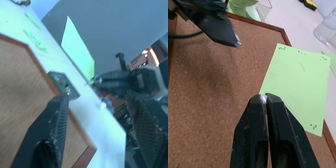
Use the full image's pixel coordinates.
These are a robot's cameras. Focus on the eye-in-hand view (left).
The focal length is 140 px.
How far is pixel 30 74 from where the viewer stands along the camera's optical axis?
0.869 feet

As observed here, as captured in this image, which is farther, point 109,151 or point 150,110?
point 109,151

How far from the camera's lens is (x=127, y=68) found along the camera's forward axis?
0.768 ft

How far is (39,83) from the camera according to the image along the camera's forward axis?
27.1 cm

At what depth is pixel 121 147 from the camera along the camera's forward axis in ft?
1.433

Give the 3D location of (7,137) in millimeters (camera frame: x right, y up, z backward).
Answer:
(-82, -57, -145)

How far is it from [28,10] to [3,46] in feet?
1.632

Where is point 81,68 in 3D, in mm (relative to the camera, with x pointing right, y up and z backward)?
(-3, 19, -172)

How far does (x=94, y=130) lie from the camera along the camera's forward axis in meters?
0.362

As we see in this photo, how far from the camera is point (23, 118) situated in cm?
17.9

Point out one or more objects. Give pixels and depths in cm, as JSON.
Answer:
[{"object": "pushpins", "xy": [66, 85], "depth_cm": 40.1}]

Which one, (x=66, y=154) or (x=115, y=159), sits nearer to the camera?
(x=66, y=154)

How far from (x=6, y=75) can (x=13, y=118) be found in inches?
3.04

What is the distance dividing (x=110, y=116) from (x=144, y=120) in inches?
20.50

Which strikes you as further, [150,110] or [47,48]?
[47,48]

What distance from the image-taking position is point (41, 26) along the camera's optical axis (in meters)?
0.644

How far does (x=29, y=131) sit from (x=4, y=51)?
232 millimetres

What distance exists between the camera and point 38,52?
0.408m
